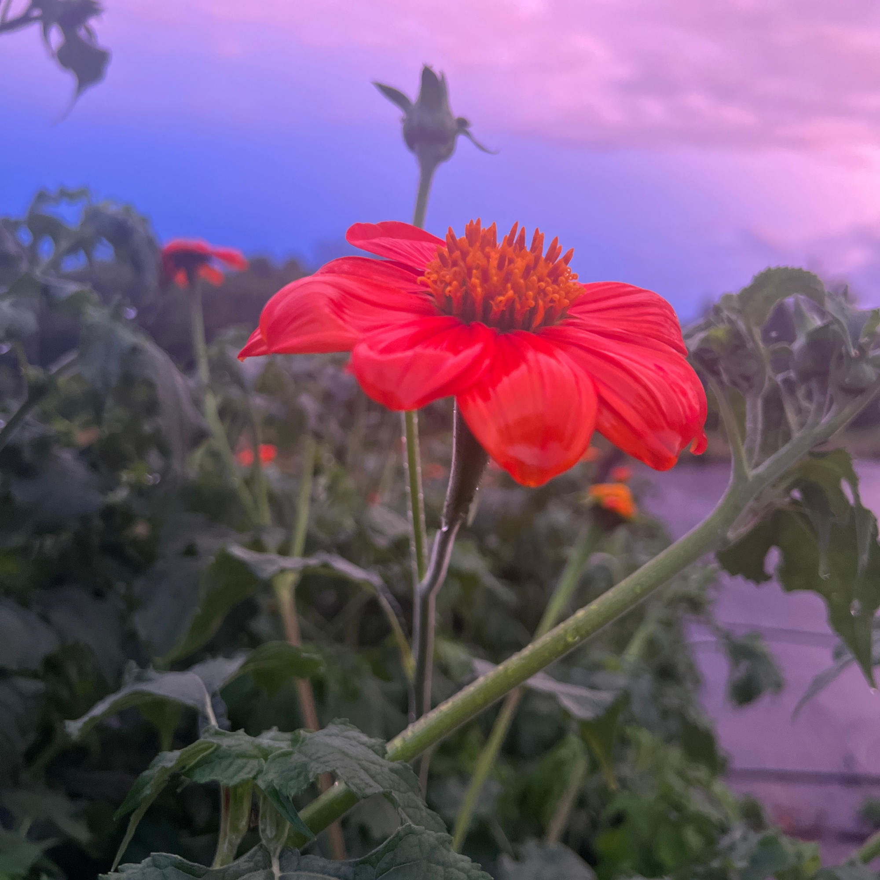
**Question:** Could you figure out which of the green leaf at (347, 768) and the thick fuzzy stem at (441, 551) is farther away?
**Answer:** the thick fuzzy stem

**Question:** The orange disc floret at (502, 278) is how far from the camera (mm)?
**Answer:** approximately 164 millimeters

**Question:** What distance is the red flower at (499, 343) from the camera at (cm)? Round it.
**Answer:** approximately 15 centimeters

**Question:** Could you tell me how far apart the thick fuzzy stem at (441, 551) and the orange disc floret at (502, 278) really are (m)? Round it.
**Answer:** approximately 0.05 meters

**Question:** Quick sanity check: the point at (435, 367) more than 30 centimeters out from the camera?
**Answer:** no

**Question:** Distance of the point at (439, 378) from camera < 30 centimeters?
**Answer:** yes

